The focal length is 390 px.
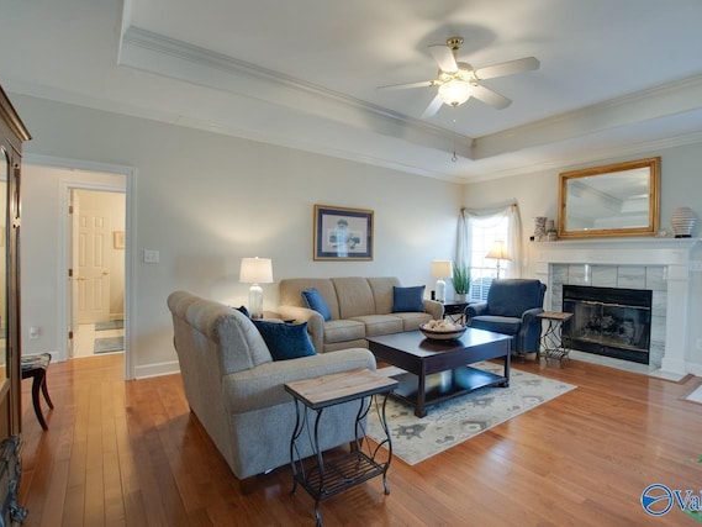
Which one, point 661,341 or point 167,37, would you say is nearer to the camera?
point 167,37

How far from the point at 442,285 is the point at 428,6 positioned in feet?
12.7

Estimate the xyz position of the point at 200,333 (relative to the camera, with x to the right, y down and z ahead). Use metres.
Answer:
(-0.89, 0.42, 2.34)

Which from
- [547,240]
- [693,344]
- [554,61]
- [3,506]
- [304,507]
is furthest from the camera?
[547,240]

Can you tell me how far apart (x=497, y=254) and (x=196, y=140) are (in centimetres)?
415

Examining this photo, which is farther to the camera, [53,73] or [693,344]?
[693,344]

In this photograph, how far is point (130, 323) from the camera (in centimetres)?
385

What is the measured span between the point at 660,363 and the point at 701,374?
36cm

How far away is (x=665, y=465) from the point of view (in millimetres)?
2303

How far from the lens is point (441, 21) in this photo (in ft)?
8.71

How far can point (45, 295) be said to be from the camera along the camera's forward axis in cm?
432

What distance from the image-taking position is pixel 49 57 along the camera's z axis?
9.58 feet

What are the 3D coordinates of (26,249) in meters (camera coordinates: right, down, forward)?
(-3.42, -0.14, 4.23)

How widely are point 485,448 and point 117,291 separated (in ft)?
22.5

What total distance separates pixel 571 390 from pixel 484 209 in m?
3.36

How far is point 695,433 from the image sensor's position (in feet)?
8.88

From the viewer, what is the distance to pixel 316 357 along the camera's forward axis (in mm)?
2286

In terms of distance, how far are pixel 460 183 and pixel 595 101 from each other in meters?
2.81

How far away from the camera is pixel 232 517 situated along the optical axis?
6.20ft

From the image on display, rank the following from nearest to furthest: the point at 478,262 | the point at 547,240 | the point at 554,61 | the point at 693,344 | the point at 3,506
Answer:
1. the point at 3,506
2. the point at 554,61
3. the point at 693,344
4. the point at 547,240
5. the point at 478,262

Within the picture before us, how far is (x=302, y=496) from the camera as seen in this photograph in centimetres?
204

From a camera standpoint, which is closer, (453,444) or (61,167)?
(453,444)

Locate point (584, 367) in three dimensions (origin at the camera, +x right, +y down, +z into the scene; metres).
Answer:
(2.72, 1.21, 4.40)
